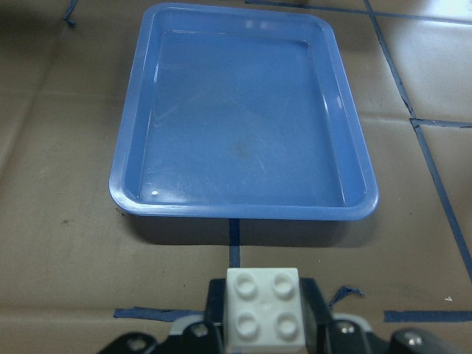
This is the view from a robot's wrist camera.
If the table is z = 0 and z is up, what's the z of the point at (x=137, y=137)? 0.020 m.
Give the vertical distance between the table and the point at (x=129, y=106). 0.031 m.
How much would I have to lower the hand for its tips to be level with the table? 0.150 m.
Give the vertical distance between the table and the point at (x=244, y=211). 0.033 m.
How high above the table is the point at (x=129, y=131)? 0.032 m.
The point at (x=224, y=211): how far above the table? 0.033 m.
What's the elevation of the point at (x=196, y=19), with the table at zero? 0.020 m.
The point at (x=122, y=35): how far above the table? 0.000 m.
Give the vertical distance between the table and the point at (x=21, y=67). 0.000 m.
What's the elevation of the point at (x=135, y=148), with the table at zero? 0.020 m.
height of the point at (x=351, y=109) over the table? 0.033 m.
